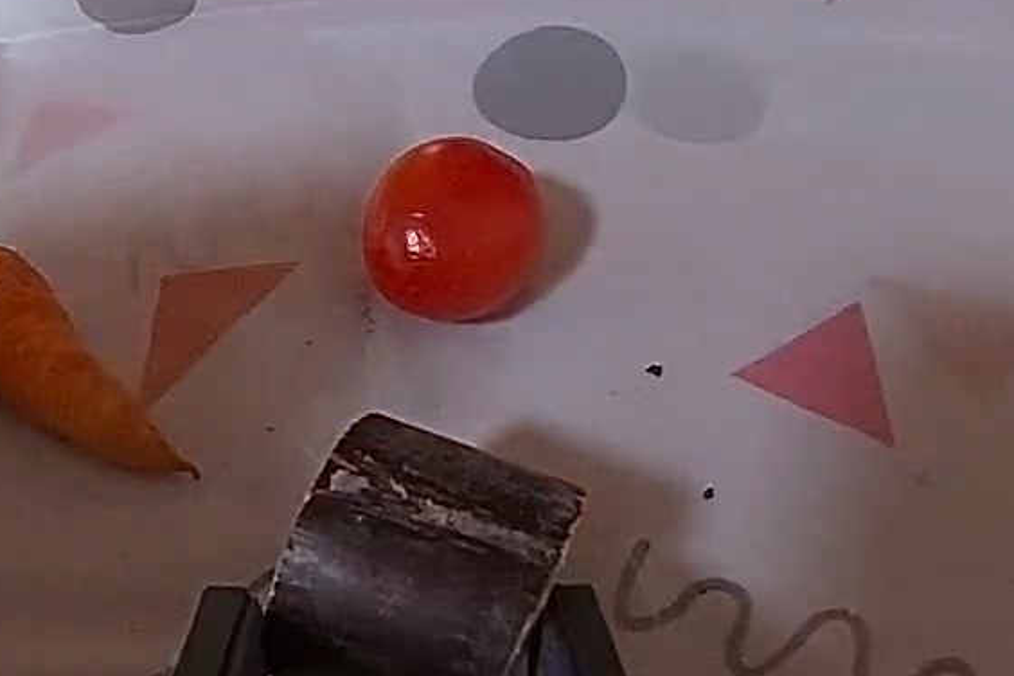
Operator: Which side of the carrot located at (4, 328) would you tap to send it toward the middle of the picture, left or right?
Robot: left
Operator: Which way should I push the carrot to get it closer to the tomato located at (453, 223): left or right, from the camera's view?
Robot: right
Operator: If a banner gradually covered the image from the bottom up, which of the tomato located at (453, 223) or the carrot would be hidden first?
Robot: the carrot
